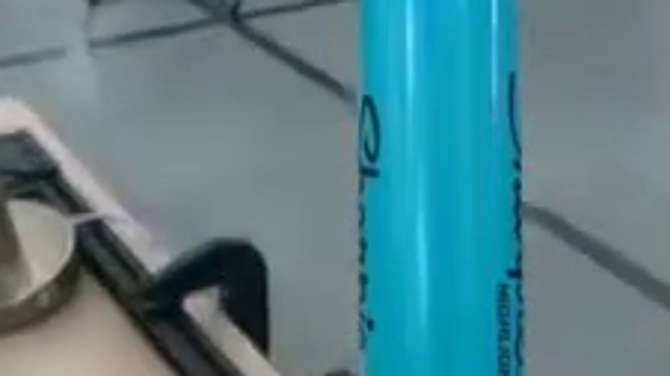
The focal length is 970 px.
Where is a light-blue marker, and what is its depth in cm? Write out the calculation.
Pixel: (440, 128)
Edges: (358, 273), (518, 271)
Size in pixels = sqrt((518 - 358)^2 + (273 - 271)^2) = 160 px
True size: about 1.6 cm
Distance from the camera = focal length * true size / size in pixels = 970 * 1.6 / 160 = 9.7 cm
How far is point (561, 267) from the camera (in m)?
2.112
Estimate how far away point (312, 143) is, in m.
2.551
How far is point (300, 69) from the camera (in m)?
2.958
